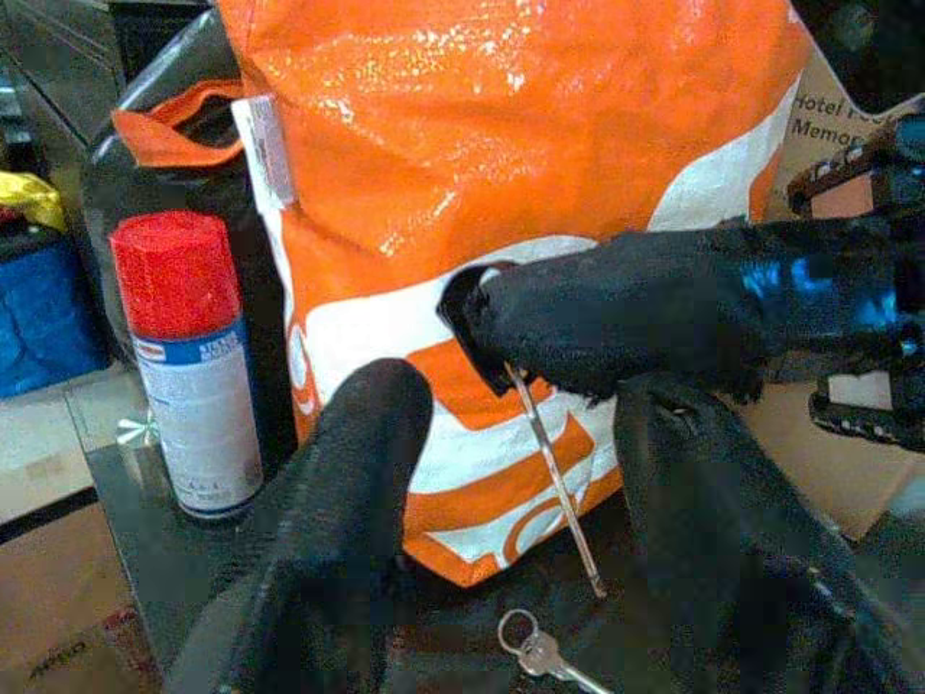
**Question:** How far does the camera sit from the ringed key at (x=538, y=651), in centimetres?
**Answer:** Maybe 33.0 cm.

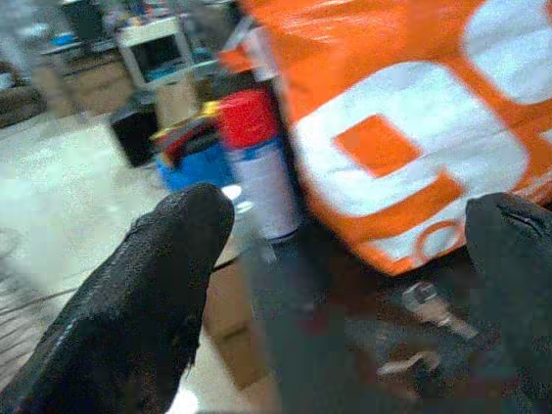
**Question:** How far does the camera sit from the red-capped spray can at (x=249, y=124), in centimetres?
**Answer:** Maybe 44.2 cm.

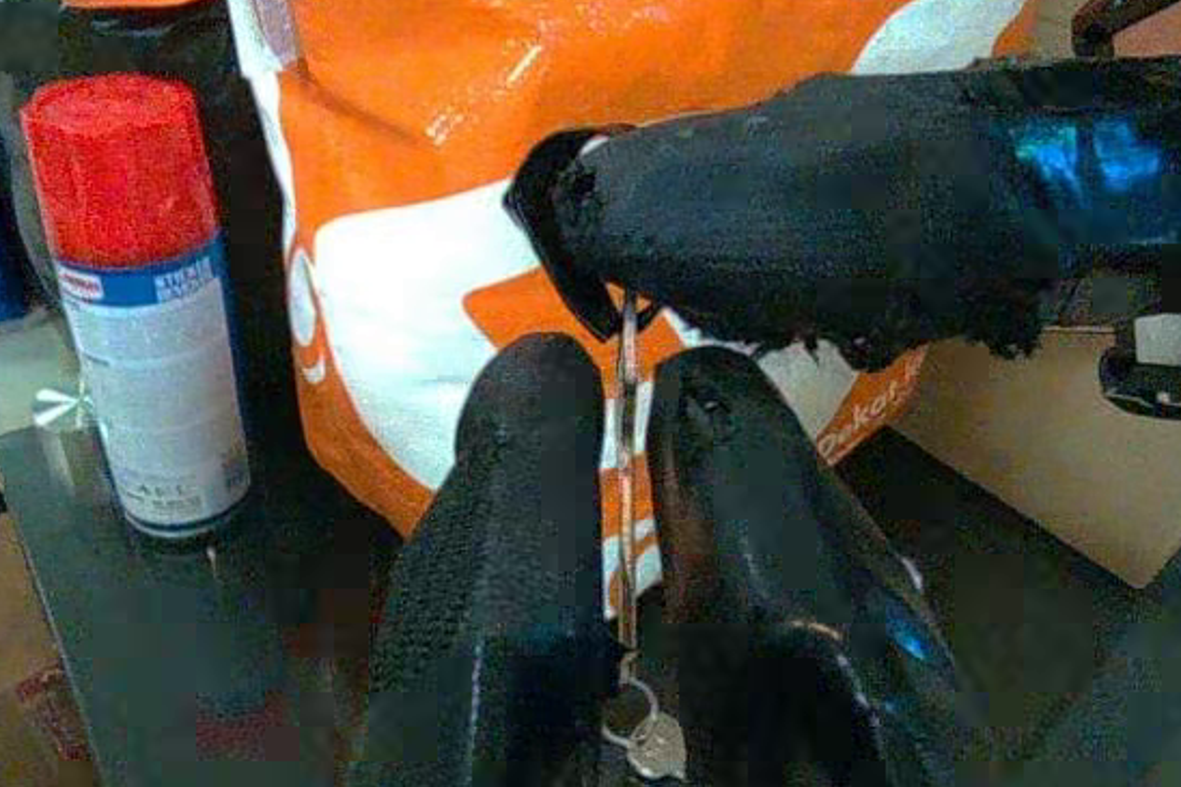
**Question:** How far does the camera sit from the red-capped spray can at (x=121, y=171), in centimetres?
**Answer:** Maybe 29.1 cm.

